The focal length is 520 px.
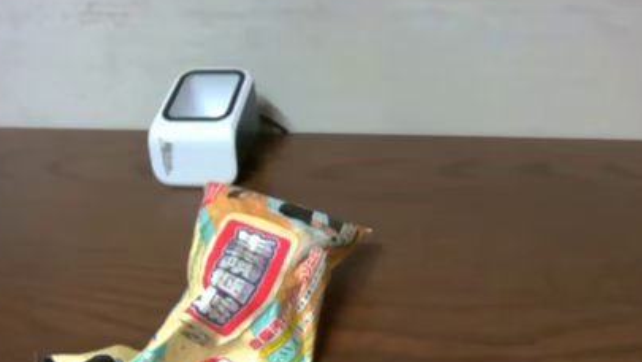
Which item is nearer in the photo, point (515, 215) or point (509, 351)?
point (509, 351)

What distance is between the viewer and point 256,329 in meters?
0.278

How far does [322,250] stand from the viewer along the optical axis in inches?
12.39

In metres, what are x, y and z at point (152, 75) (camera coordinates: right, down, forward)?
(-0.192, -0.121, 0.629)

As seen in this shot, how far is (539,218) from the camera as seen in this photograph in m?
0.416

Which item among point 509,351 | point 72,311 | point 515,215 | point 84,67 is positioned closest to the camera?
point 509,351

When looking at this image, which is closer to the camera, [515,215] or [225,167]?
[515,215]

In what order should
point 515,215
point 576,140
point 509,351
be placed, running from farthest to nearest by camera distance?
point 576,140 → point 515,215 → point 509,351

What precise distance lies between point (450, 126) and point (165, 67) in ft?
1.092

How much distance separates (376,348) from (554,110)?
357 millimetres

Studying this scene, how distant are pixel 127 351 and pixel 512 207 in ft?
1.042

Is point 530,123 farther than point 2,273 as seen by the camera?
Yes

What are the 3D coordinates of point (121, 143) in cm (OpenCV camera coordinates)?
(-23.4, -4.3, 64.1)

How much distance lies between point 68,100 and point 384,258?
1.573 ft

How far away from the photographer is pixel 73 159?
0.611 meters

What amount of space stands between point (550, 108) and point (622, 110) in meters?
0.074

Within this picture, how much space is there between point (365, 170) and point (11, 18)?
1.467ft

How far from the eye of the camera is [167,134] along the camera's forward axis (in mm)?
496

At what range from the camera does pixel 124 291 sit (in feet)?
1.287

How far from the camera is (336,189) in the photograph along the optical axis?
0.494 m

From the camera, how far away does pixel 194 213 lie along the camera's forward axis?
1.582 feet

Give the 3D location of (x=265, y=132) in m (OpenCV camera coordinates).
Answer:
(-0.063, -0.057, 0.627)

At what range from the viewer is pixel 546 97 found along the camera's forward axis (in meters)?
0.529
